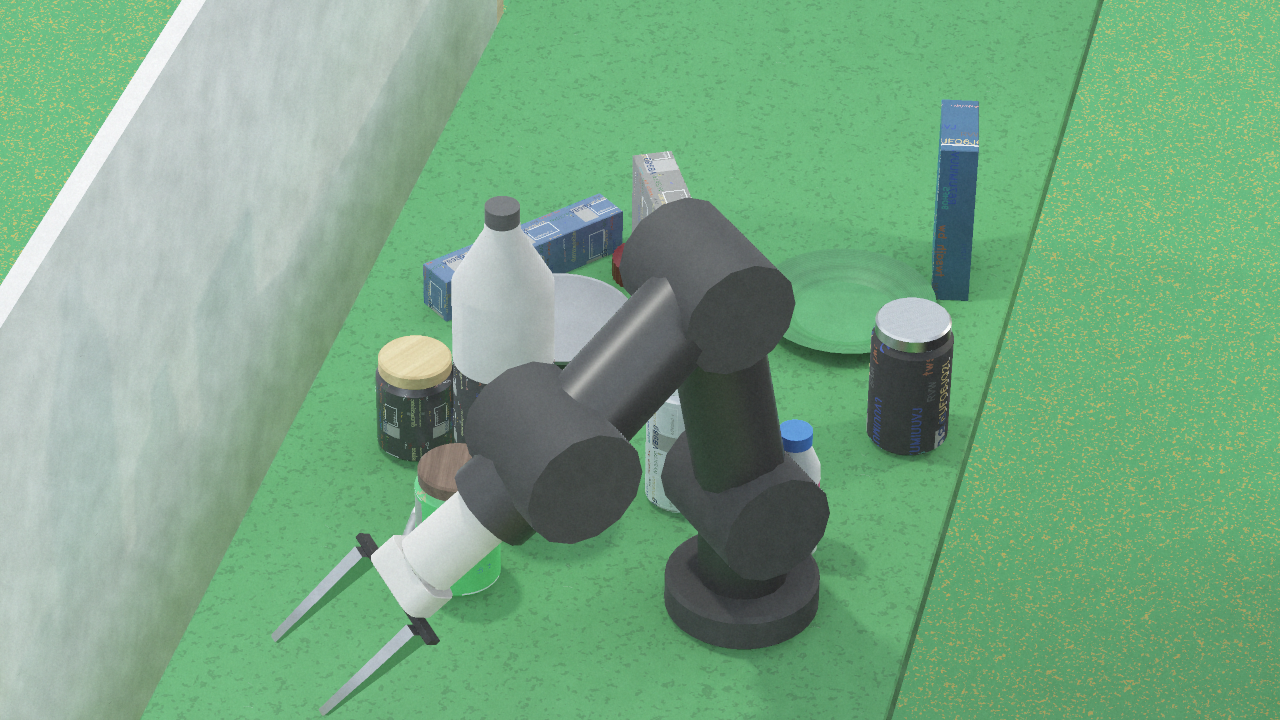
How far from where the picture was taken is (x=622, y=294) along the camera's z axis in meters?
3.921

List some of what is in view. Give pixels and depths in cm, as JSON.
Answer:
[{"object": "plate", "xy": [845, 296], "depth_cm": 395.9}]

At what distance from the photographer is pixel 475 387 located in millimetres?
3595

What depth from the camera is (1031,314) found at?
5.261m

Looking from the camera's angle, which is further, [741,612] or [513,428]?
[741,612]

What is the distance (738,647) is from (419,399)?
383mm

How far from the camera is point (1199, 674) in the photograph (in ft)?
15.441

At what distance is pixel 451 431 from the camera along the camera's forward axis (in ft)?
12.305

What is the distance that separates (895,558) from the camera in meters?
3.650

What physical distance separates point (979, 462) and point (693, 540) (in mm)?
1450

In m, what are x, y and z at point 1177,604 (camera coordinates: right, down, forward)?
(0.615, 0.280, 4.805)

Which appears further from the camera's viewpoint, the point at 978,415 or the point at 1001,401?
the point at 1001,401

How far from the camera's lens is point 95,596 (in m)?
3.616

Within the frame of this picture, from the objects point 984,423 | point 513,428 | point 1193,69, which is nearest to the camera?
point 513,428

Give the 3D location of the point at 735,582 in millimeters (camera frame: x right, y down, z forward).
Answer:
(80, 187, 3537)

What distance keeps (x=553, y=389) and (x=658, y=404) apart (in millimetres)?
92

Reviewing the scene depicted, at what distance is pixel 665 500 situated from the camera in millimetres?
3685

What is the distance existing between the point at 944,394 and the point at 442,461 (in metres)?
0.477
